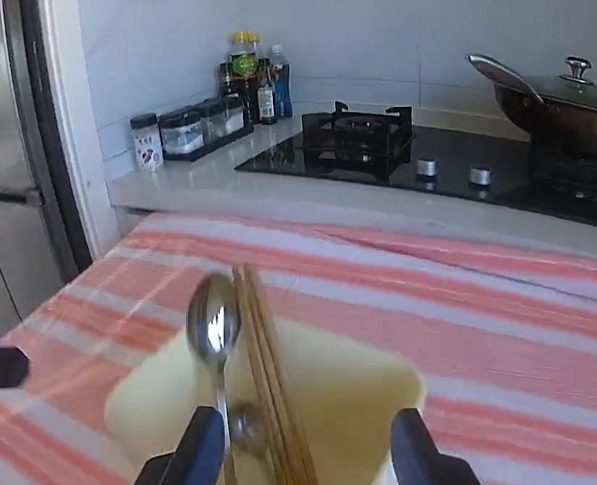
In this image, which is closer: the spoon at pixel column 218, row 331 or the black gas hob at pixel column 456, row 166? The spoon.
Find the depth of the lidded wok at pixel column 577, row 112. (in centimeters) Approximately 55.9cm.
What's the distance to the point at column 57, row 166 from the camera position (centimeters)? Approximately 75.9cm.
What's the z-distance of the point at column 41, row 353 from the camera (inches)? Approximately 17.8in.
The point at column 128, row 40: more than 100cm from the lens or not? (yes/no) No.
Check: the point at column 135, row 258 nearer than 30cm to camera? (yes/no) No.
